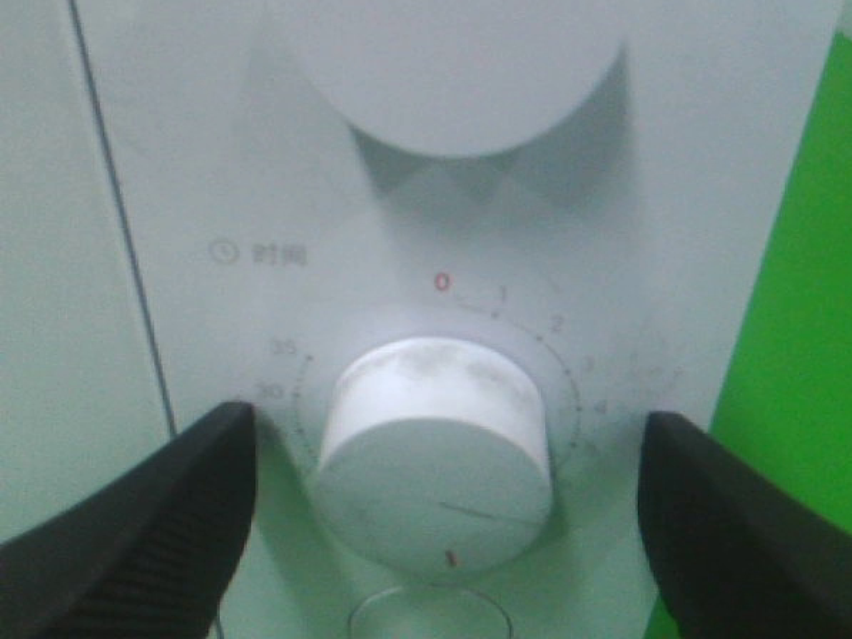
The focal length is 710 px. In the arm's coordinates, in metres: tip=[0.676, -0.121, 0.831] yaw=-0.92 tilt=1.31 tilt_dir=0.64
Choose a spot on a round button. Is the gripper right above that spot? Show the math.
Round button: pixel (430, 618)
Where the gripper would land: (458, 455)
Gap right in the picture: about -0.003 m
Gap up in the picture: about 0.001 m
Picture right, in the arm's axes = (cos(yaw), sin(yaw)) = (cos(-0.92), sin(-0.92)) = (0.606, -0.796)
Picture up, in the arm's axes = (-sin(yaw), cos(yaw)) = (0.796, 0.606)
Move = gap right * picture right + gap up * picture up = -0.003 * (0.606, -0.796) + 0.001 * (0.796, 0.606) = (-0.001, 0.003) m
New position = tip + move = (0.676, -0.121) + (-0.001, 0.003) = (0.675, -0.118) m
Length of the move = sqrt((-0.001)^2 + 0.003^2) = 0.003 m
Lined up (within 0.02 m)? 0.003 < 0.02, so yes
